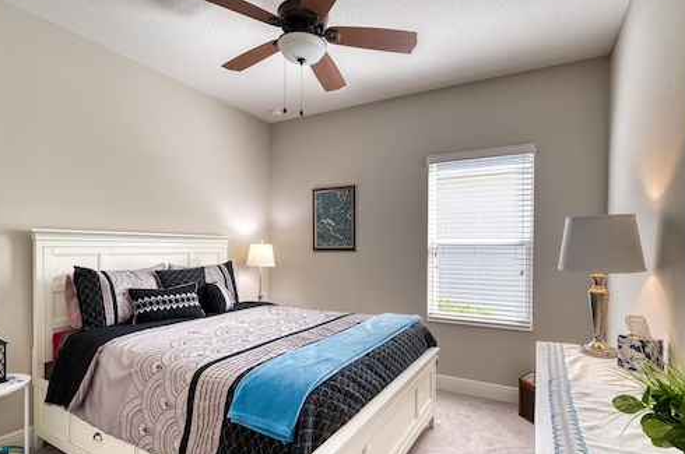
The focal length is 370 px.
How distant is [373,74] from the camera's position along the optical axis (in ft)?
11.1

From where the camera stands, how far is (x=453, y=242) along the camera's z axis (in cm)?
351

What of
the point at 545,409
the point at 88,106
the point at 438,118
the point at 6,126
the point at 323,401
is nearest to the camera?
the point at 545,409

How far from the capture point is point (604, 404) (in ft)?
3.77

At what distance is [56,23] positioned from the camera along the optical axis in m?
2.69

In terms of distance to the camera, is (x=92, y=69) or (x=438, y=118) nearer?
(x=92, y=69)

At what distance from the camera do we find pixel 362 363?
1.84 meters

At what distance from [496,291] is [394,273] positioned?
98 cm

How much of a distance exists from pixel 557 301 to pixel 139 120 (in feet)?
12.8

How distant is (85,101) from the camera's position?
2.88 metres

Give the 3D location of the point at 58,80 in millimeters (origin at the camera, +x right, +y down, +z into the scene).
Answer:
(-2057, -1048, 2713)

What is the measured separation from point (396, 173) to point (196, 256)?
2.17 m

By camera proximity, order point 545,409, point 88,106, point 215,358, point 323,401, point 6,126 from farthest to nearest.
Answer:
1. point 88,106
2. point 6,126
3. point 215,358
4. point 323,401
5. point 545,409

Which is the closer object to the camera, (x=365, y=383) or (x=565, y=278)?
(x=365, y=383)

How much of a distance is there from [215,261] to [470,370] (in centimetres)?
274

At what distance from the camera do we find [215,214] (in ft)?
12.9

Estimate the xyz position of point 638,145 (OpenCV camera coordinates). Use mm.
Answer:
(1634, -439, 2076)

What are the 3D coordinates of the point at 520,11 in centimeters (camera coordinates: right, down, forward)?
(117, -140, 252)

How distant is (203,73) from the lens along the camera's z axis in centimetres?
341

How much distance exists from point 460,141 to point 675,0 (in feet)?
6.46

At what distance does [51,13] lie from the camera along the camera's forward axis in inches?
102

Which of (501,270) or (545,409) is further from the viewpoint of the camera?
(501,270)

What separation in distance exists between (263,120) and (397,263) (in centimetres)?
243
